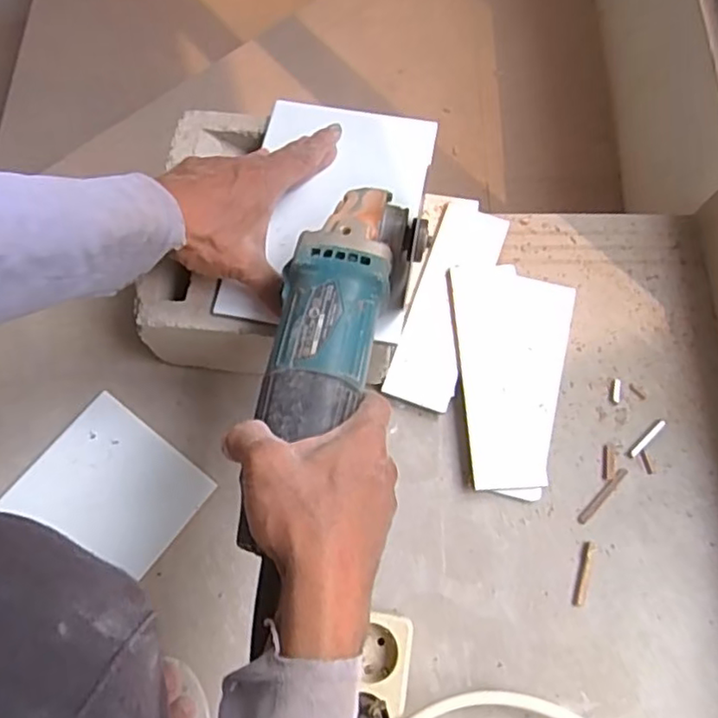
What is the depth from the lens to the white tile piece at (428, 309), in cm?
56.1
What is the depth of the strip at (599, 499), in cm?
50.7
